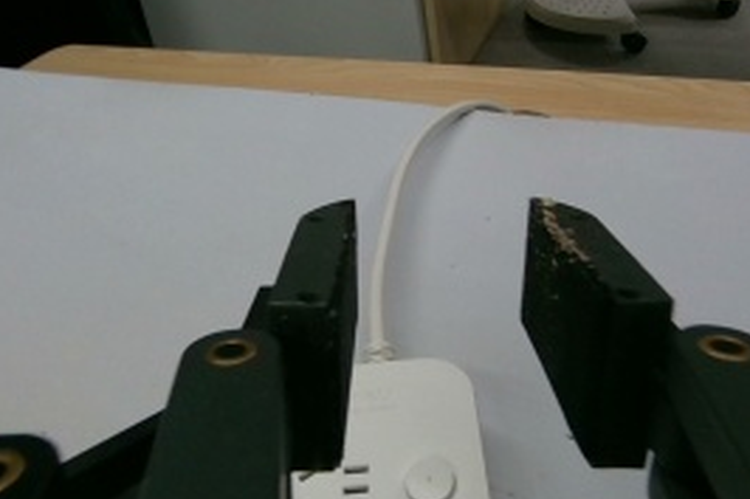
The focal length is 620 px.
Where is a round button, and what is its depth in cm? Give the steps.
Location: (432, 472)
Edges: (407, 483), (455, 483)
Size in pixels = 455 − 407 = 48 px
Actual size ≈ 1.4 cm
Distance = focal length × actual size / size in pixels = 620 × 1.4 / 48 = 18.1 cm
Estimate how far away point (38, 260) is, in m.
0.345
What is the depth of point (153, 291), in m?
0.308
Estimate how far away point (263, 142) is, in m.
0.407
